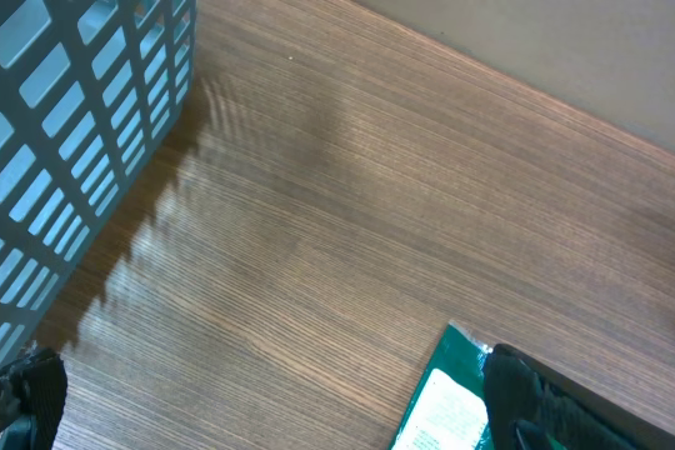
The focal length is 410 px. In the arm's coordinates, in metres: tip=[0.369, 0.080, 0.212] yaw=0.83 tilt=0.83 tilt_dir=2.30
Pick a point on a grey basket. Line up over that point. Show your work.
Grey basket: pixel (33, 88)
Where the gripper would land: (242, 379)
Error right in the image: about -0.092 m
Error up in the image: about 0.103 m
Image right, in the arm's axes = (cos(yaw), sin(yaw)) = (cos(0.83), sin(0.83)) = (0.675, 0.738)
Image up, in the arm's axes = (-sin(yaw), cos(yaw)) = (-0.738, 0.675)
Move = error right * image right + error up * image up = -0.092 * (0.675, 0.738) + 0.103 * (-0.738, 0.675) = (-0.138, 0.002) m
Goal = tip + move = (0.369, 0.080) + (-0.138, 0.002) = (0.231, 0.082) m
Length of the move = sqrt((-0.138)^2 + 0.002^2) = 0.138 m
Already lined up (within 0.02 m)? 0.138 >= 0.02, so no
